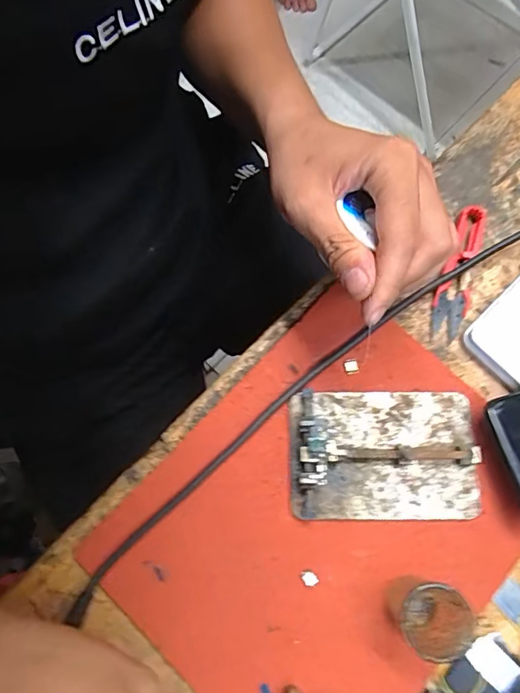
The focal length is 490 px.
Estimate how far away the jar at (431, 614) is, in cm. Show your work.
Edges: (390, 618), (476, 618)
Physical size: about 4.9 cm
Size in the image = 476 - 390 = 86 px
Distance from the camera = focal length * physical size / size in the image = 490 * 4.9 / 86 = 27.9 cm
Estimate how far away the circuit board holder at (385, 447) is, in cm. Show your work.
Edges: (290, 454), (481, 454)
Physical size: about 12.2 cm
Size in the image = 481 - 290 = 191 px
Distance from the camera = focal length * physical size / size in the image = 490 * 12.2 / 191 = 31.3 cm
